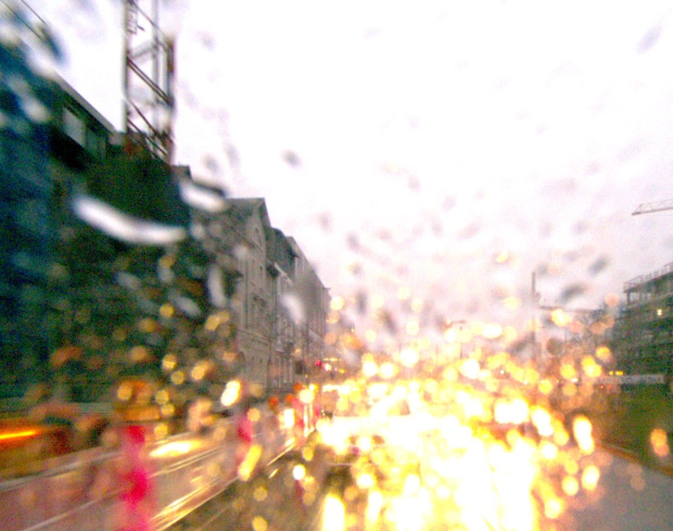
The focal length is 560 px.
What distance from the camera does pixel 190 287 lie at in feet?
34.7

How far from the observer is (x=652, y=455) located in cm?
970

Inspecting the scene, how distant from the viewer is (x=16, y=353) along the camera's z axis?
15230 millimetres

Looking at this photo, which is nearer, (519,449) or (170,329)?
(170,329)

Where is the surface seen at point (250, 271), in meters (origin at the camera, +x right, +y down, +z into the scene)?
(-5.90, 0.72, 40.92)

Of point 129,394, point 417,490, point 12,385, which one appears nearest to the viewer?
point 417,490

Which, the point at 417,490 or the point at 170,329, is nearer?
the point at 417,490

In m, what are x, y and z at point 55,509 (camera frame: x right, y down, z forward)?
(-1.85, 1.61, 3.62)

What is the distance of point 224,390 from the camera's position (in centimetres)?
1071

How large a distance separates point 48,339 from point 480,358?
179 feet

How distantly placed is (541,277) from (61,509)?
40925 mm

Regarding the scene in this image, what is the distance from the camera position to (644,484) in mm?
7604

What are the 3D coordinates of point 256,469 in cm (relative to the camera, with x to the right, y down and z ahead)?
(-135, 345, 916)

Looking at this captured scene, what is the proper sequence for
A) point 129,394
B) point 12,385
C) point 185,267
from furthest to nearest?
point 12,385
point 185,267
point 129,394

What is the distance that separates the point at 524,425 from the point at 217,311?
37.8 feet

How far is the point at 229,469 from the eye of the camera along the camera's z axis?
7.87m

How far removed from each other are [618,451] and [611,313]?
17197mm

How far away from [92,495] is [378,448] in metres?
6.18

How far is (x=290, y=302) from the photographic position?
5705 cm

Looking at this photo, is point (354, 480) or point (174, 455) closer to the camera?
point (174, 455)

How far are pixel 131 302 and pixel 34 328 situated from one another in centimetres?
461

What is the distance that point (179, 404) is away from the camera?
10053 millimetres

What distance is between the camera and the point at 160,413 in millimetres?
10006
